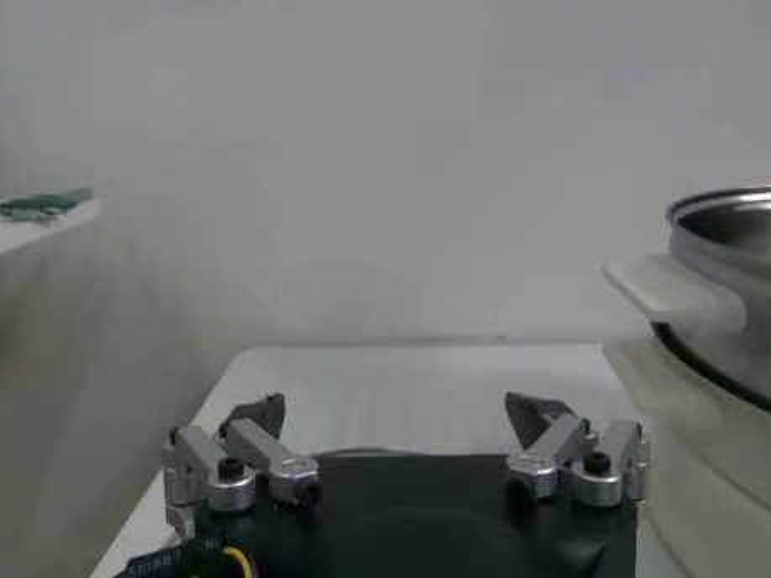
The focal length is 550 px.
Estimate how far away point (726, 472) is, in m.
0.296
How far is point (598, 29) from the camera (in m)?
0.576
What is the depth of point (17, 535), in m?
0.854
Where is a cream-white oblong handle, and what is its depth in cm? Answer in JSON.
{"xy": [674, 294], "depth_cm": 28.7}
